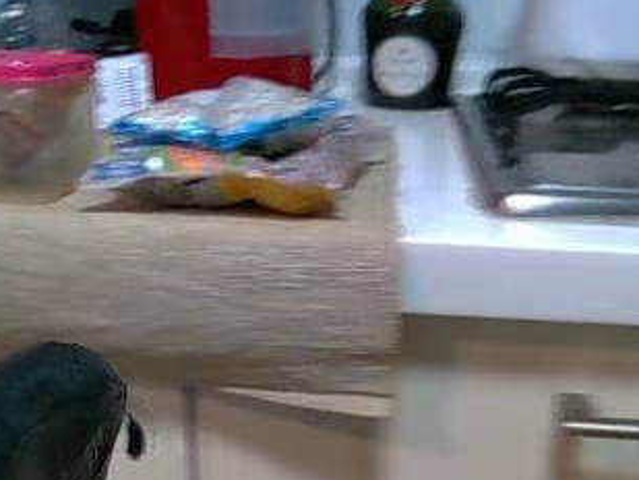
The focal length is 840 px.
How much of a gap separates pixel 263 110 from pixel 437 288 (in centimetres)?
12.5

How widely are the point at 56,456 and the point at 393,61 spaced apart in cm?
73.6

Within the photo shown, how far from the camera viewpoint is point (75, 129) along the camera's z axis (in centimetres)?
44.0

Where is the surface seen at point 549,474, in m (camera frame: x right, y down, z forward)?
(0.120, 0.122, 0.427)

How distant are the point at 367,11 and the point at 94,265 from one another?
475mm

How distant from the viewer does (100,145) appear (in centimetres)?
45.1

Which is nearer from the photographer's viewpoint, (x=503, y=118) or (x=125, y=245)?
(x=125, y=245)

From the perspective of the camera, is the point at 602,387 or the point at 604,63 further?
the point at 604,63

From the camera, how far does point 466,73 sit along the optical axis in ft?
2.792

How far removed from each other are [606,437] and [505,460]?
55mm

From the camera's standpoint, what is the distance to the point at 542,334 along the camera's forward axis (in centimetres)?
40.1

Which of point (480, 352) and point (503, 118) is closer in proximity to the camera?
point (480, 352)

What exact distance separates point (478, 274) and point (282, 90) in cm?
15.3

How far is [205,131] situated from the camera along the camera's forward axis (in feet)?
1.341

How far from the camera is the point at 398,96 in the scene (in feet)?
2.610

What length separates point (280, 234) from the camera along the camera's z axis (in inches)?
15.31

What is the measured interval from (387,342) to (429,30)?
1.498 feet

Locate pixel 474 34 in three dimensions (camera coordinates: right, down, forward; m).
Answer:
(0.160, -0.211, 0.887)

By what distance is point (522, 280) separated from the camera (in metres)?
0.385

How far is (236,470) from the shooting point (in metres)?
0.458

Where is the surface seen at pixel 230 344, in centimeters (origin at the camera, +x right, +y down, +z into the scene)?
(-4.3, 5.1, 40.4)
